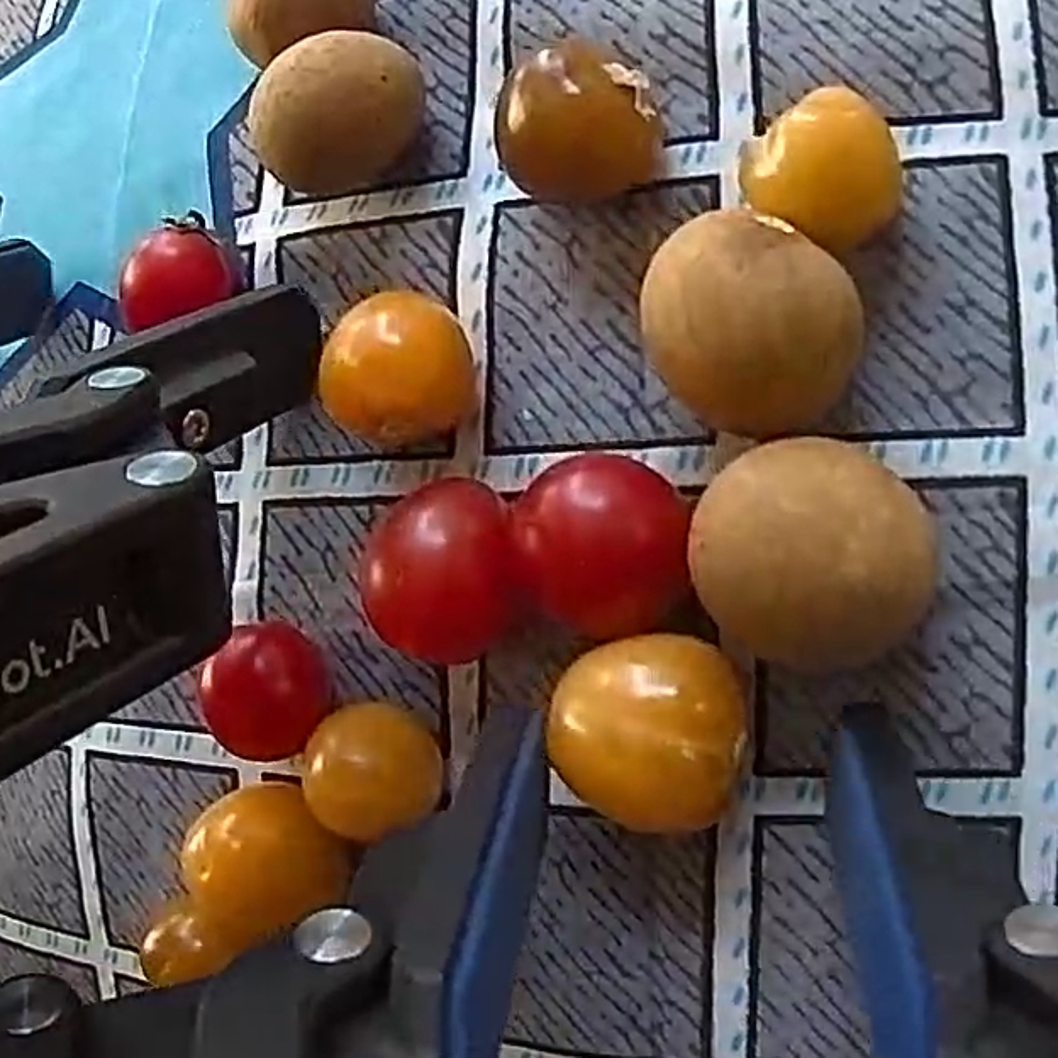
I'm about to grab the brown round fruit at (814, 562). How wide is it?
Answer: 2.8 centimeters
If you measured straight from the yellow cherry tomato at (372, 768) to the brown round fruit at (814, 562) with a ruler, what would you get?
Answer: 6.6 centimeters
